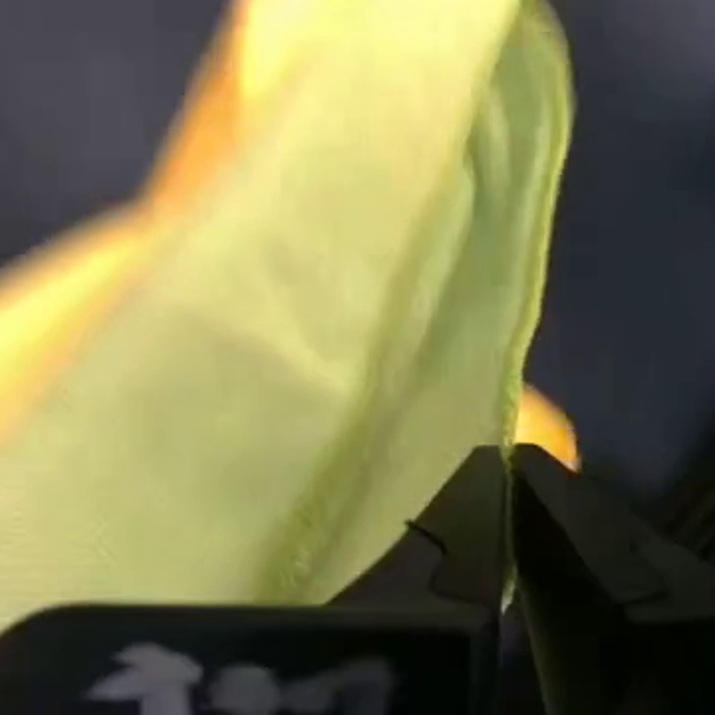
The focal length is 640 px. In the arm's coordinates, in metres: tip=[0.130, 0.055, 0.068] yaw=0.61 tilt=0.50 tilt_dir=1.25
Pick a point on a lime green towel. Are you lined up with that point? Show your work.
Lime green towel: pixel (398, 358)
Spot straight below the gripper: (386, 418)
Gap right in the picture ≈ 0.004 m
Gap up in the picture ≈ 0.016 m
Picture right, in the arm's axes = (cos(yaw), sin(yaw)) = (cos(0.61), sin(0.61)) = (0.820, 0.573)
Picture up, in the arm's axes = (-sin(yaw), cos(yaw)) = (-0.573, 0.820)
Move = gap right × picture right + gap up × picture up = 0.004 × (0.820, 0.573) + 0.016 × (-0.573, 0.820) = (-0.006, 0.015) m
New position = tip + move = (0.130, 0.055) + (-0.006, 0.015) = (0.124, 0.070) m
Distance to move = √((-0.006)² + 0.015²) = 0.016 m
Lined up (within 0.02 m)? 0.016 < 0.02, so yes
